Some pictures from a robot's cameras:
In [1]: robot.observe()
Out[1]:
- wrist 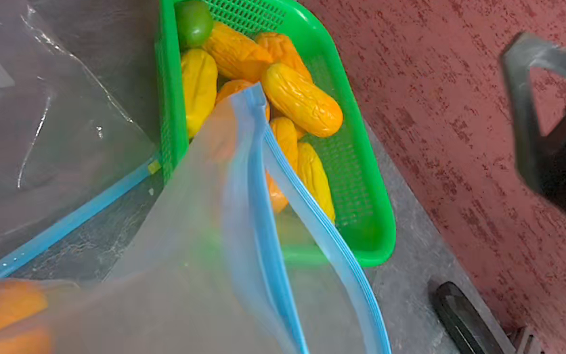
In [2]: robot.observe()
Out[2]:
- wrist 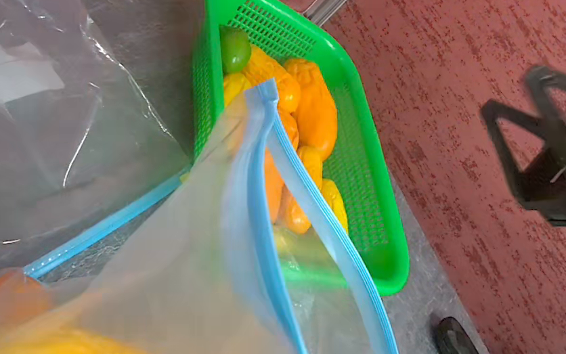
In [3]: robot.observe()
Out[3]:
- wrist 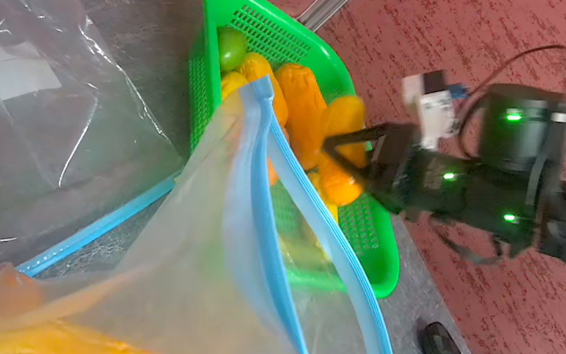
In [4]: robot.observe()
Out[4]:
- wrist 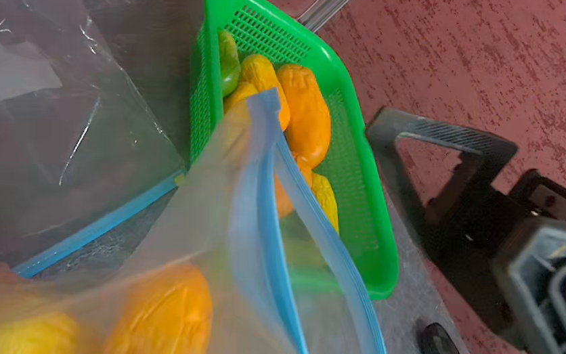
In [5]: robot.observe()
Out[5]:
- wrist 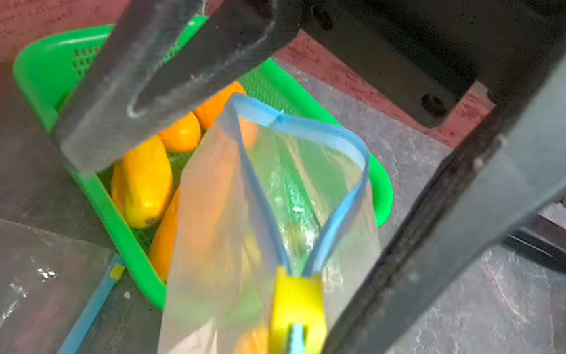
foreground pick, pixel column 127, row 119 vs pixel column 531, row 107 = pixel column 531, row 107
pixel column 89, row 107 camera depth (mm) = 86
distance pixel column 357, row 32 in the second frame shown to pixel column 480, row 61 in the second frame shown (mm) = 252
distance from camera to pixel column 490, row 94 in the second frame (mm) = 751
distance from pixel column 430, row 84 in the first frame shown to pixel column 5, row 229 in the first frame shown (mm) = 655
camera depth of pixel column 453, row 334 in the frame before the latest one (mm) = 762
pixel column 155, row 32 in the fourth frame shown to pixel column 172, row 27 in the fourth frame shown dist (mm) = 35
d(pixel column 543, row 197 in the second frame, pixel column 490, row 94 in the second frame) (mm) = 479
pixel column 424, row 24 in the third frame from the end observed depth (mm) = 808
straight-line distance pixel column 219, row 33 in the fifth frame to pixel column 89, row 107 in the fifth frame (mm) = 48
